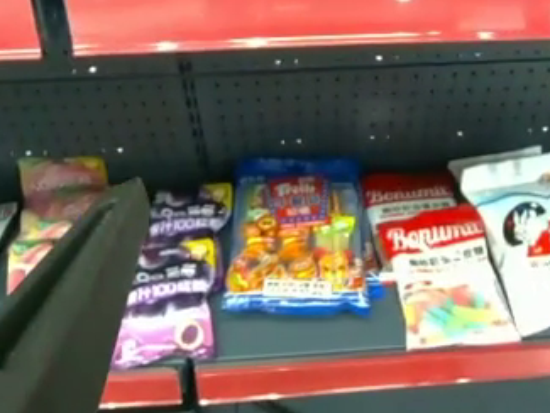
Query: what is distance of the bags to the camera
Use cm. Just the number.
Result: 66.1
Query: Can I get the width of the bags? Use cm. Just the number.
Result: 15.6
